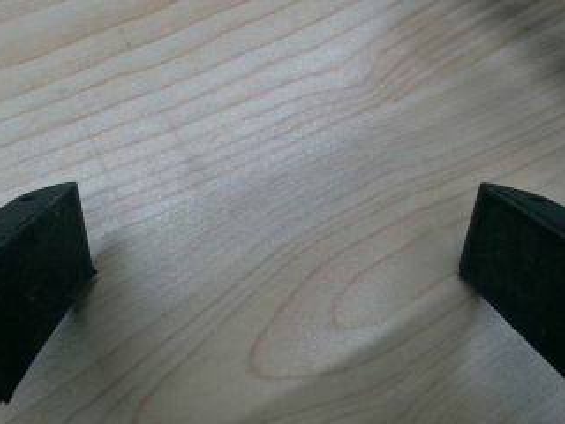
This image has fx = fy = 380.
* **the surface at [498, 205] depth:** 8.1 centimetres
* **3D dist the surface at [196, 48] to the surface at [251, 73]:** 2.0 centimetres
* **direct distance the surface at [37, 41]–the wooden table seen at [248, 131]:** 7.5 centimetres
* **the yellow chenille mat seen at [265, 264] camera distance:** Yellow chenille mat not found
